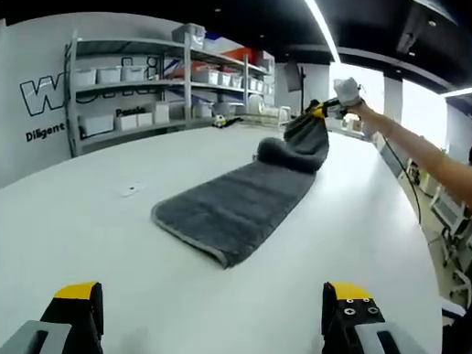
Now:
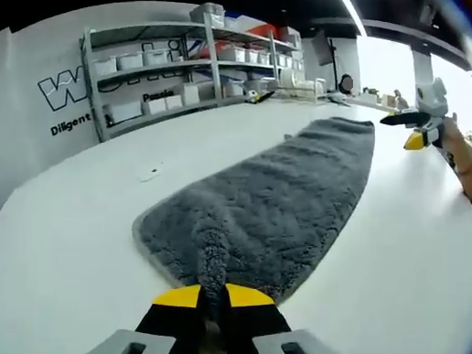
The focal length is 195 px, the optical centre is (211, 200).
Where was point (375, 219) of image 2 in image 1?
[307, 224]
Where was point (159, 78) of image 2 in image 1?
[133, 94]
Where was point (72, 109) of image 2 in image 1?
[48, 116]
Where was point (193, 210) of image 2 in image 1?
[169, 216]
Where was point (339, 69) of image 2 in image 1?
[307, 96]
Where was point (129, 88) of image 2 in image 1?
[104, 101]
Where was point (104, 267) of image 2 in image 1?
[103, 254]
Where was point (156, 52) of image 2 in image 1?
[134, 68]
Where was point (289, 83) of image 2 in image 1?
[255, 110]
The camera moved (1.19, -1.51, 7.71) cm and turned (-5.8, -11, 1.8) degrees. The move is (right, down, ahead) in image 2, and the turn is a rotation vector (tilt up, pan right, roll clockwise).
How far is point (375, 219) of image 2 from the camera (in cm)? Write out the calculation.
Same point in image 1: (307, 224)
Lens distortion: too large to triangulate
Estimated depth ≈ 15.3 cm
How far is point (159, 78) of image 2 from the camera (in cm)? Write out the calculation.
Same point in image 1: (133, 94)
Lens distortion: too large to triangulate
Estimated depth ≈ 225.5 cm
